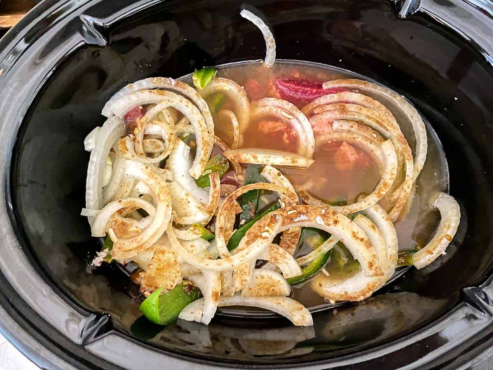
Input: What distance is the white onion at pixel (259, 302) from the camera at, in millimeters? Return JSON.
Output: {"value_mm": 303}
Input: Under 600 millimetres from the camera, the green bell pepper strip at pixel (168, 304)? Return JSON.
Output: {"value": true}
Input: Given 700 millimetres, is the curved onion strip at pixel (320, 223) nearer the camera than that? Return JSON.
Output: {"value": true}
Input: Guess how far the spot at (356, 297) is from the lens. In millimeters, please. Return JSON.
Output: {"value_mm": 306}
